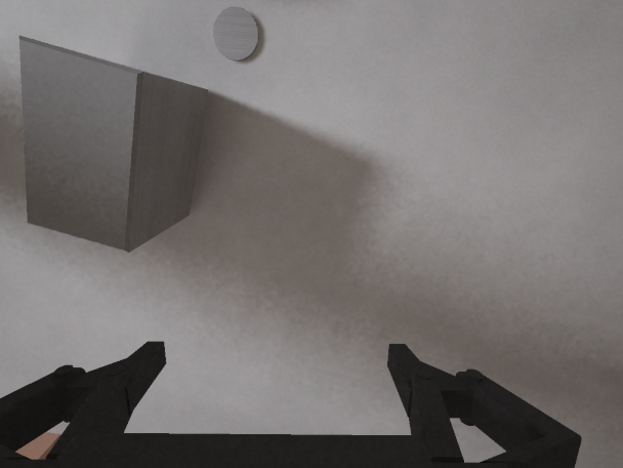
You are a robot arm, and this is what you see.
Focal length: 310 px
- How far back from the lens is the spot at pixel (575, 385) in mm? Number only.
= 205
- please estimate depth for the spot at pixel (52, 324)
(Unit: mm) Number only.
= 221
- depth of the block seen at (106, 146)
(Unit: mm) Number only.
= 115
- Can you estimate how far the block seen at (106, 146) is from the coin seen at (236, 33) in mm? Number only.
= 84
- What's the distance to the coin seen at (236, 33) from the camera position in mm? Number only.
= 151
